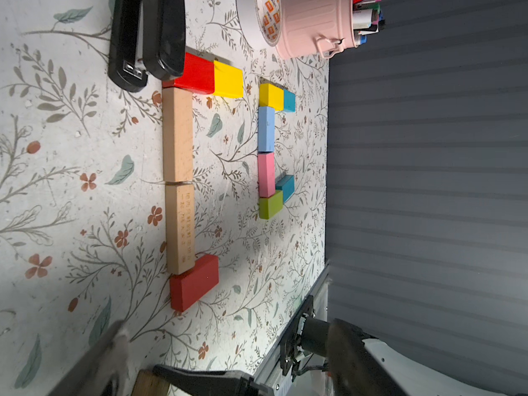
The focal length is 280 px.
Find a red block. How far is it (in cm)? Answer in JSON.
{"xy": [190, 284], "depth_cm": 26.4}
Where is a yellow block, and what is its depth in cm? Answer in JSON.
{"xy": [228, 77], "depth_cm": 30.2}
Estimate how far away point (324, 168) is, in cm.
77.0
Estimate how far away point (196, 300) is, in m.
0.30
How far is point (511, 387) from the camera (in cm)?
68.1
